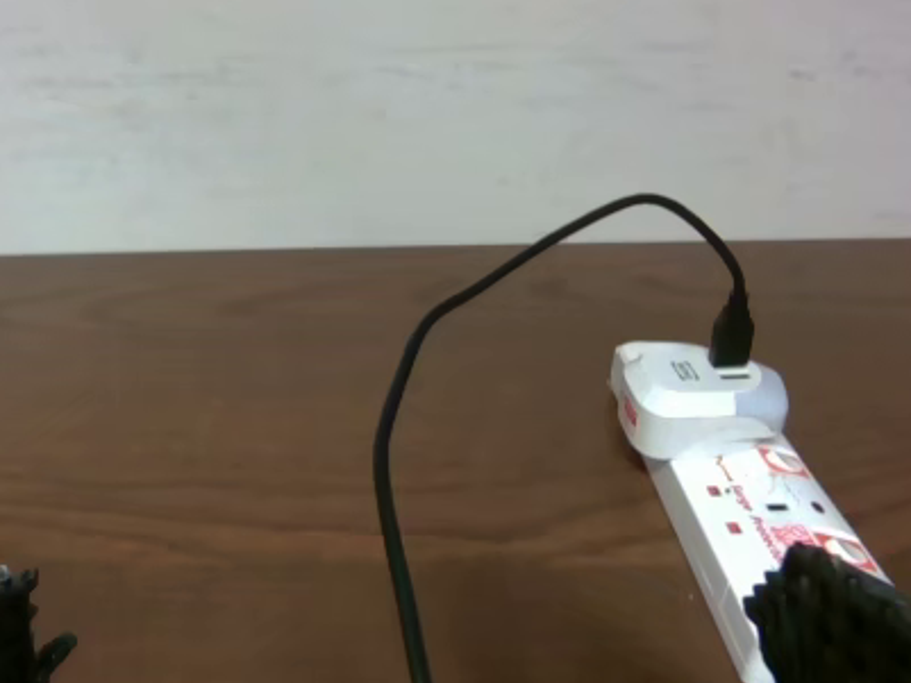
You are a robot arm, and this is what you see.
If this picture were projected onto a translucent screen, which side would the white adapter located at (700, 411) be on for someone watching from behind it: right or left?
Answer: Left.
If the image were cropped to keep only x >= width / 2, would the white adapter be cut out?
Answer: No.
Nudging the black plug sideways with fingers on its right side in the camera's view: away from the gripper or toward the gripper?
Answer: Toward the gripper.
